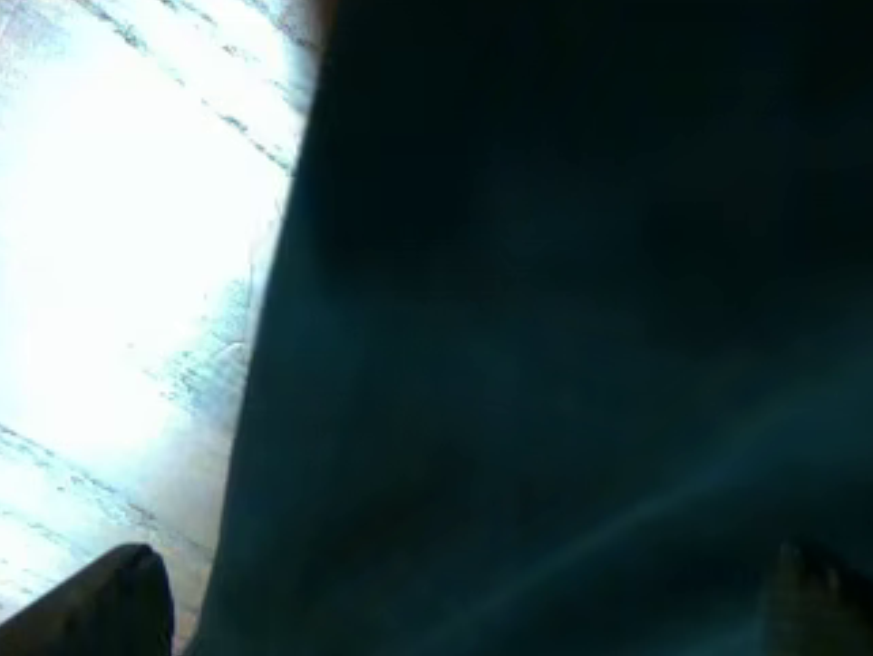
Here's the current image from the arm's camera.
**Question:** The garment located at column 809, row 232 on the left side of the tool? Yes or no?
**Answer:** No.

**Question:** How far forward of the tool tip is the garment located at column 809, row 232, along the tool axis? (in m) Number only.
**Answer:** 0.055

